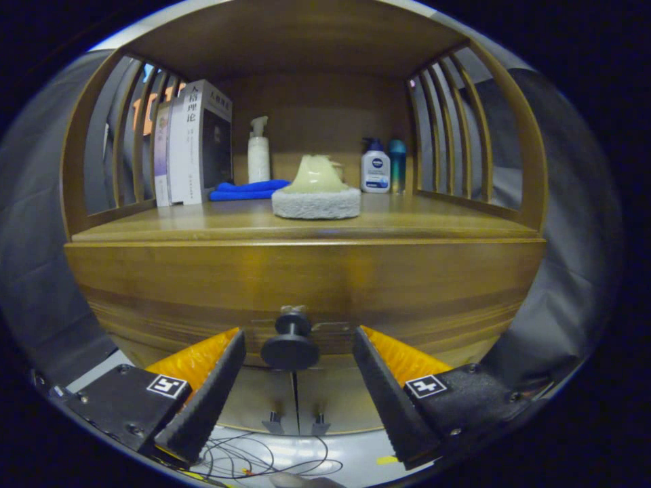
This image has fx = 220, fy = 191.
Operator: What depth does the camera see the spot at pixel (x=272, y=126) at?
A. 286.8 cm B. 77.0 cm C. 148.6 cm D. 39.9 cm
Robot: D. 39.9 cm
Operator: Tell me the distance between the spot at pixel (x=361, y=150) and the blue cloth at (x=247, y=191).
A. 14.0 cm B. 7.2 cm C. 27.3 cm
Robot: C. 27.3 cm
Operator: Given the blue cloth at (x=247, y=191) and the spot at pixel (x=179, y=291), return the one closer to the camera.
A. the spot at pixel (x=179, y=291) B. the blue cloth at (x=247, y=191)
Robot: A. the spot at pixel (x=179, y=291)
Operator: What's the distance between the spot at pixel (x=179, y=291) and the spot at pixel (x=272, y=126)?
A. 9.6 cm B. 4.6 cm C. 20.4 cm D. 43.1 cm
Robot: D. 43.1 cm
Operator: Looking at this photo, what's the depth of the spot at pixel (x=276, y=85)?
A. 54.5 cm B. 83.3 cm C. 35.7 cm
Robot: C. 35.7 cm
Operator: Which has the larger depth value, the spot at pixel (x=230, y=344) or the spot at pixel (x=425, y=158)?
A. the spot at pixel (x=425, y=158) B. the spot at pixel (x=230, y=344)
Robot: A. the spot at pixel (x=425, y=158)
